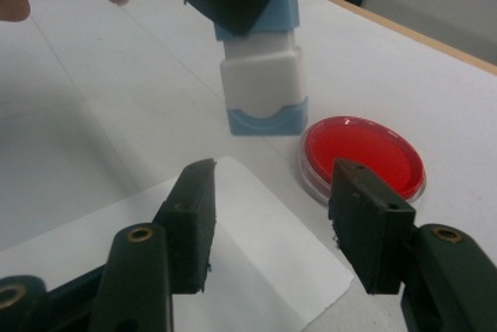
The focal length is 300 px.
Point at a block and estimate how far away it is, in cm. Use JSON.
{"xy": [262, 74], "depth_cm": 8.9}
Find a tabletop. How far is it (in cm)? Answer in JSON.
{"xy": [58, 139], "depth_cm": 19.1}
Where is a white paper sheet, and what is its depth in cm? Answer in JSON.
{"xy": [258, 255], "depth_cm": 14.9}
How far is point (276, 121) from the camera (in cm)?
9.4
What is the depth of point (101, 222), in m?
0.152
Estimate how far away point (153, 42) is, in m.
0.295
